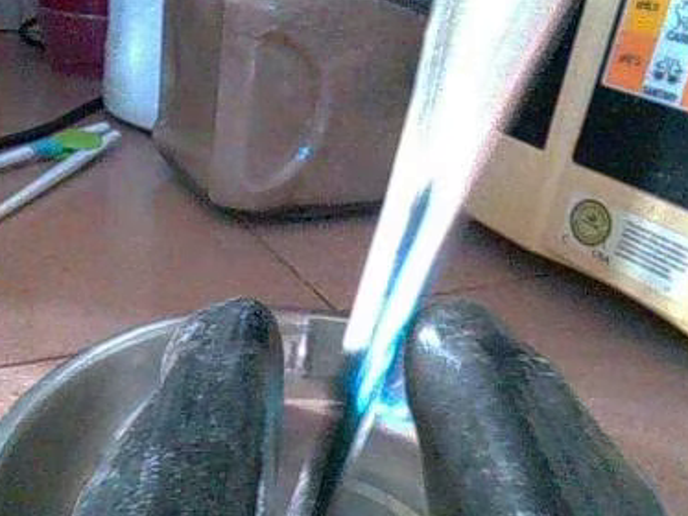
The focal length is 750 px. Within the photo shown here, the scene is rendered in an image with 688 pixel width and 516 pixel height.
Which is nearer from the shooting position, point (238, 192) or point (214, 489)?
point (214, 489)

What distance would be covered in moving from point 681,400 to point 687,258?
0.052 meters

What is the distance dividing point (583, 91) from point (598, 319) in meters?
0.096

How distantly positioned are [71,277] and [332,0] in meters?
0.159

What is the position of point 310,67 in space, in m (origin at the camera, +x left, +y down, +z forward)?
(0.015, -0.083, 0.327)

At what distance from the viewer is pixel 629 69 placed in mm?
283

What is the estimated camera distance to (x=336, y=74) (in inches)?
13.13

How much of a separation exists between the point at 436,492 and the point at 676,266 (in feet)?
0.766

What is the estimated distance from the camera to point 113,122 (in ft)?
1.501

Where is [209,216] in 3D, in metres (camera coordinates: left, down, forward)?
(0.067, -0.020, 0.359)

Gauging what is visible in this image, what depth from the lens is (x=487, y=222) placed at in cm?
34.7

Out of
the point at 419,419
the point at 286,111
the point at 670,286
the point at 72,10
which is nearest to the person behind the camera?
the point at 419,419

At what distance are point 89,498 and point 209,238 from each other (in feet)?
0.925

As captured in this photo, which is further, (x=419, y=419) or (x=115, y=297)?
(x=115, y=297)

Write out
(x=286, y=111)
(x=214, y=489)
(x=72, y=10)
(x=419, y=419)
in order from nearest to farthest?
(x=214, y=489), (x=419, y=419), (x=286, y=111), (x=72, y=10)

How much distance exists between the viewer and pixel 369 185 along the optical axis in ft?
1.220

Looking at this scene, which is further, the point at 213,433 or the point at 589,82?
the point at 589,82

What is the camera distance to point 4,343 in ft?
0.797

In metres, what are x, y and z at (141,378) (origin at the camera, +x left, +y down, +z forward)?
(0.056, 0.033, 0.198)

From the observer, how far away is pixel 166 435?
2.56 inches

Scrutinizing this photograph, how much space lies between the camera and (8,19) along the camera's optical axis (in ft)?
2.091

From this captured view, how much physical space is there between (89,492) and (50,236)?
0.278 metres

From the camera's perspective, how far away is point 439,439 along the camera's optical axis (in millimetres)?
75
